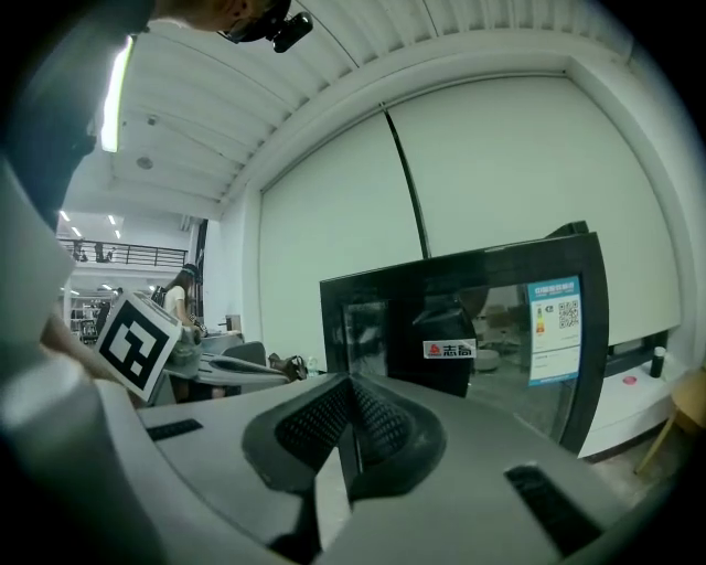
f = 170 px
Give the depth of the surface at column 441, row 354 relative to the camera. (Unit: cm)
15.9 centimetres.

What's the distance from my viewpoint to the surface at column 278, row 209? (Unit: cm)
156.5 centimetres.

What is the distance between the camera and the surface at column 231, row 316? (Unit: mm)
1617 millimetres.

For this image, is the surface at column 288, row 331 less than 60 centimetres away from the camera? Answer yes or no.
No.

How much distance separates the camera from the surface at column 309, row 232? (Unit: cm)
129.9 centimetres.

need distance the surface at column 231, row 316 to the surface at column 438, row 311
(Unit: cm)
208.4 centimetres.

